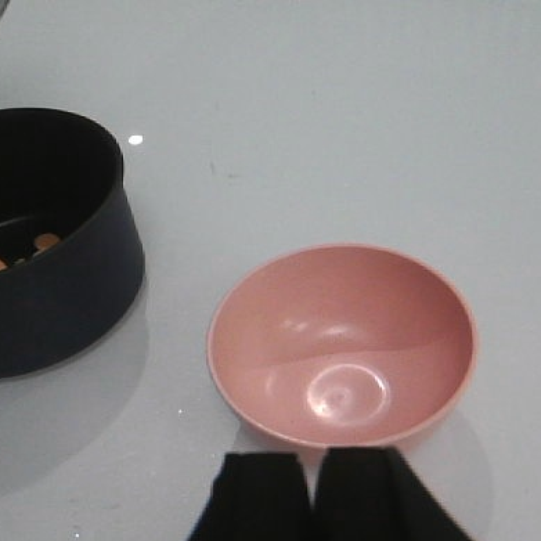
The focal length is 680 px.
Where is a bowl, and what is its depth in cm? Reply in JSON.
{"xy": [345, 345], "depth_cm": 40.4}
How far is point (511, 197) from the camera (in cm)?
50.5
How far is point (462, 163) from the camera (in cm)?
53.8
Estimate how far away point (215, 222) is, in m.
0.512
